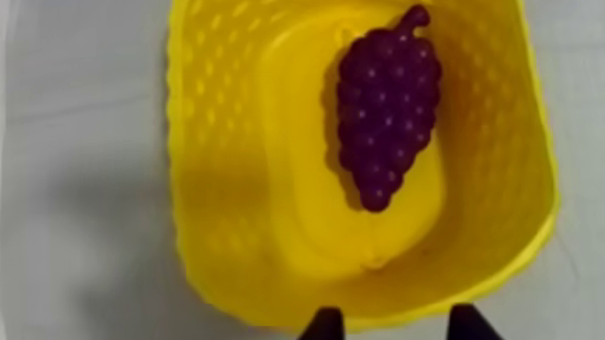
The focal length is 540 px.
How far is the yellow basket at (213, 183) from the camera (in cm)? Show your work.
True size ≈ 19.3 cm
Opposite edges: (168, 138), (551, 138)
Apparent size = 551 - 168 = 383 px
Depth = focal length * true size / apparent size = 540 * 19.3 / 383 = 27.2 cm
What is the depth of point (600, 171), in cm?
36.8
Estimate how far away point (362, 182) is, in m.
0.33
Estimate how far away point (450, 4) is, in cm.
33.8
